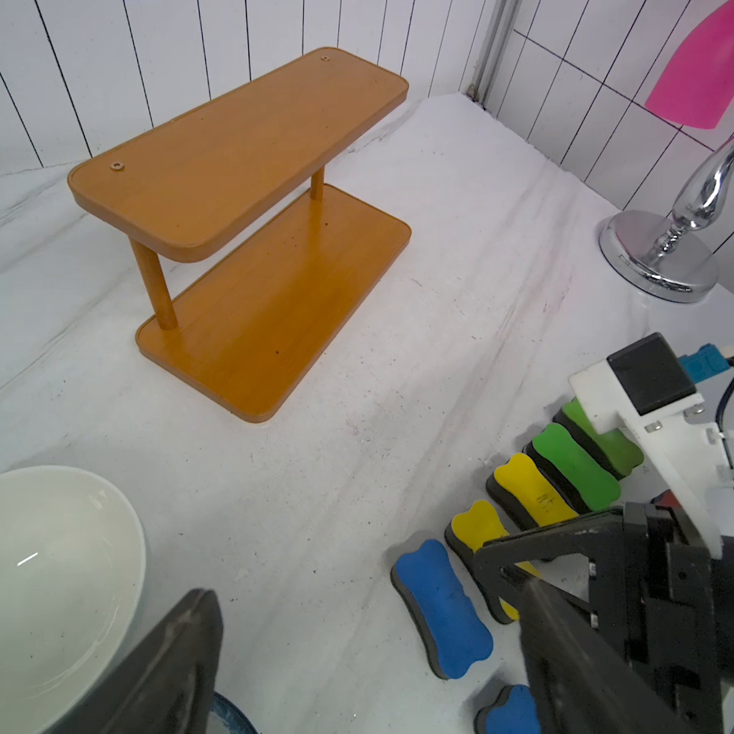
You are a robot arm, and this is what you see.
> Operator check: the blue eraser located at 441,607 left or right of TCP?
Right
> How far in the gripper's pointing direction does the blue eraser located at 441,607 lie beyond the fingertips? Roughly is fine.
4 inches
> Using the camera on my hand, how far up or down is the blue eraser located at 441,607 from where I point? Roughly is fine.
Down: 6 inches
